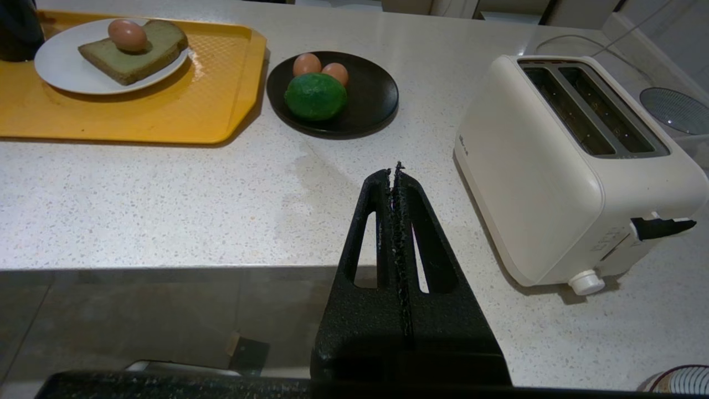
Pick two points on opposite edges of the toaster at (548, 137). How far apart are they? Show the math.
Actual size ≈ 25.2 cm
Edges: (496, 60), (634, 264)
Size in the image = √((634 - 496)² + (264 - 60)²) = 246 px
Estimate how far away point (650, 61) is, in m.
0.711
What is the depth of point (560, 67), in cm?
38.7
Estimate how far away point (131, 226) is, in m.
0.389
